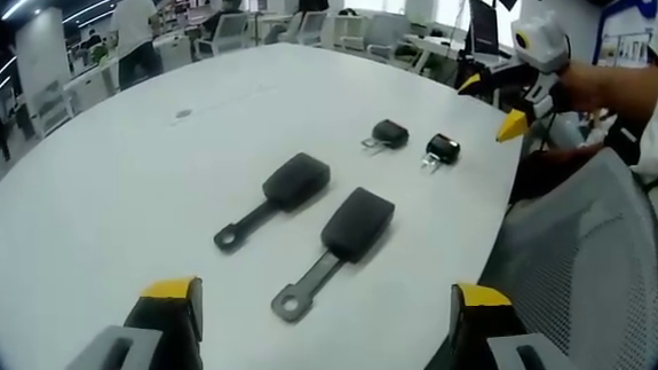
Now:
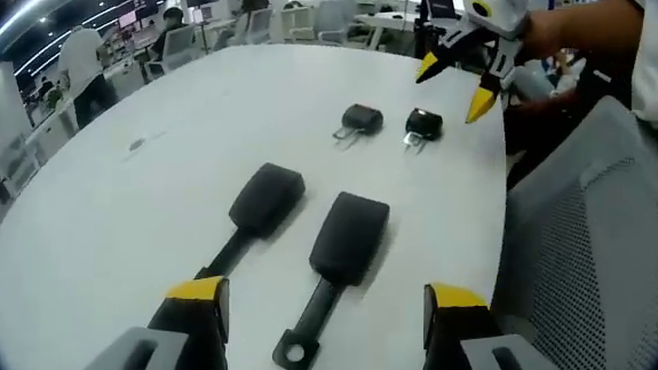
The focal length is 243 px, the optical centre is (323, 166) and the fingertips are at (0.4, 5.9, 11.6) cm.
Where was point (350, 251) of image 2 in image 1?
[355, 235]
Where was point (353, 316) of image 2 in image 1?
[347, 286]
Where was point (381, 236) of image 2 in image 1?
[383, 229]
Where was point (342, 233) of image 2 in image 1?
[352, 219]
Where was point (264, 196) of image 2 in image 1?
[295, 178]
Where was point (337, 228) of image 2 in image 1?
[348, 215]
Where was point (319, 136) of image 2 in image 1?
[350, 141]
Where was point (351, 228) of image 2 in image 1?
[360, 217]
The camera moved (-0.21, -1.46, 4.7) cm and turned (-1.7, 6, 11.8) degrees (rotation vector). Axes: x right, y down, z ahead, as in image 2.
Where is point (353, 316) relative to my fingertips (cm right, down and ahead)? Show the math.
In image 1: (347, 286)
Lens distortion: too large to triangulate
Depth by eye ≈ 15.6 cm
Right of the camera ≈ 2.2 cm
Down from the camera ≈ 11.2 cm
Offset = (right, down, depth) - fingertips = (2.2, 11.2, 15.6) - (0.4, 5.9, 11.6) = (1.8, 5.3, 4.0) cm
Between the fingers? no
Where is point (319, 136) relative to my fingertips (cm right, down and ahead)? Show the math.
In image 1: (350, 141)
Lens distortion: small
With the camera's turn undone = (350, 141) rotated by (1.7, -6, -11.8) degrees = (318, 131)
Shift in y = 131 - 136 = -5 px, too small to triangulate
Depth by eye ≈ 33.4 cm
Right of the camera = (x - centre x) · depth / focal length = (319 - 323) · 33.4 / 243 = -0.5 cm
Down from the camera = (y - centre y) · depth / focal length = (136 - 166) · 33.4 / 243 = -4.1 cm
Offset = (right, down, depth) - fingertips = (-0.5, -4.1, 33.4) - (0.4, 5.9, 11.6) = (-0.9, -10.0, 21.8) cm
Between the fingers? no
